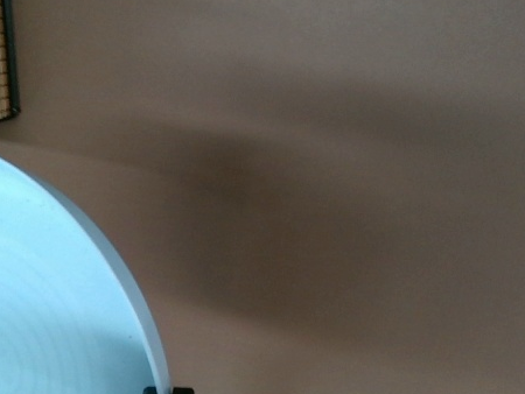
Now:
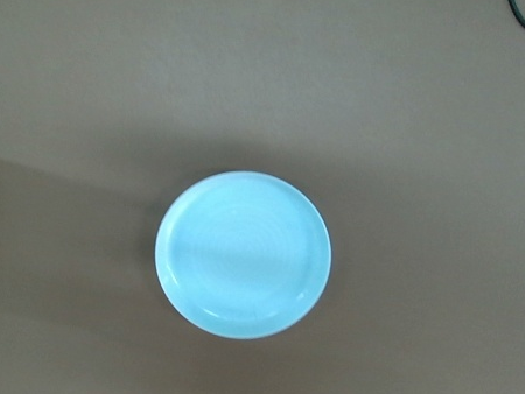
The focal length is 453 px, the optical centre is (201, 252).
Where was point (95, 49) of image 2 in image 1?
out of view
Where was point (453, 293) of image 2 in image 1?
out of view
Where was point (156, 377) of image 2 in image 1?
[220, 224]
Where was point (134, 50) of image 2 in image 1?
out of view
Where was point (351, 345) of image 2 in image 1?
[457, 185]
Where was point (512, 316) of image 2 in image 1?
out of view
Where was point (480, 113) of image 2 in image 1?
out of view
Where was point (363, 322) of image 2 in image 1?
[476, 154]
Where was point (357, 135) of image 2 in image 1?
out of view
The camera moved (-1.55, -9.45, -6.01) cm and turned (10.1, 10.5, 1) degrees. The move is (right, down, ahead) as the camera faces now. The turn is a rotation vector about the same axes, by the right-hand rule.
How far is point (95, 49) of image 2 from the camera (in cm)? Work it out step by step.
Same point in image 1: out of view, so can't triangulate
Estimated depth ≈ 44.5 cm
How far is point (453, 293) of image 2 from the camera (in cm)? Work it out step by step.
Same point in image 1: out of view, so can't triangulate
Estimated depth ≈ 48.6 cm
